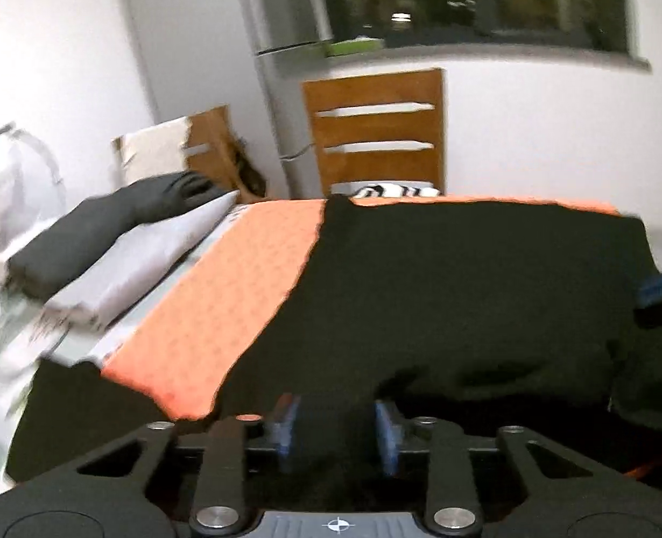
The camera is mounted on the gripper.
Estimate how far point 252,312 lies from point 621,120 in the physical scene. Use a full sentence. Point 252,312 lies at a distance from point 621,120 of about 1.81m.
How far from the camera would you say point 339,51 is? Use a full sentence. The estimated depth of point 339,51 from the camera is 1.60m.
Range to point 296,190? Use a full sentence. The distance from the camera to point 296,190 is 1.42m.
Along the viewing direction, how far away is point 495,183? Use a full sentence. Point 495,183 lies at roughly 1.71m from the camera.
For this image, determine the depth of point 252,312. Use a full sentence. The z-distance from the camera to point 252,312 is 0.39m.
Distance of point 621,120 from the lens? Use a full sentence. The range from the camera to point 621,120 is 1.35m.
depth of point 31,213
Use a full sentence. Point 31,213 lies at roughly 0.64m from the camera.
